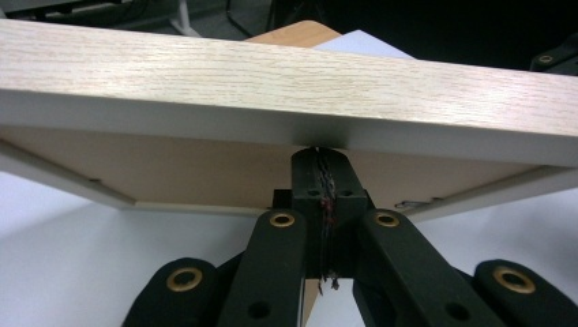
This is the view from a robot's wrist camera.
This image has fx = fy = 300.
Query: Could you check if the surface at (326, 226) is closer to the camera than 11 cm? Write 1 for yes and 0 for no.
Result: 1
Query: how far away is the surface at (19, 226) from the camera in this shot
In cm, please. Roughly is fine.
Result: 23 cm
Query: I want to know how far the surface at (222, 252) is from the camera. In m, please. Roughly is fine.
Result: 0.24 m
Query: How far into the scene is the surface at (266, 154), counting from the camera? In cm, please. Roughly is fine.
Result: 15 cm
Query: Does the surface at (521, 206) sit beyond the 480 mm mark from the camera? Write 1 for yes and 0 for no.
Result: 0
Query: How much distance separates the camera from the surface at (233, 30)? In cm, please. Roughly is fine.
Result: 163 cm
